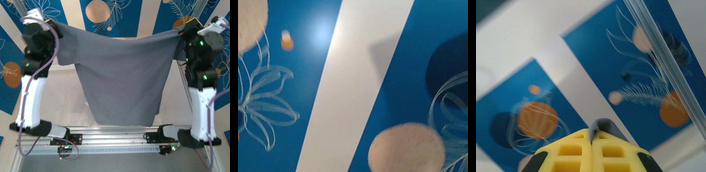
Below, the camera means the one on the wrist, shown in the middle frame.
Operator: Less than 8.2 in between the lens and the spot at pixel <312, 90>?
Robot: No
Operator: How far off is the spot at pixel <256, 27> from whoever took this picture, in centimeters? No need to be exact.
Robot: 46 cm
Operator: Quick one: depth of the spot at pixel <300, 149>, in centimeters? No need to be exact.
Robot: 55 cm
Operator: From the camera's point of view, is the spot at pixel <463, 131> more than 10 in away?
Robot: Yes
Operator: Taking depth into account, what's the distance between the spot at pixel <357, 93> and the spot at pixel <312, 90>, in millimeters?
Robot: 97 mm
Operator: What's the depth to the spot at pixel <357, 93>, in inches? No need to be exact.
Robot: 19 in
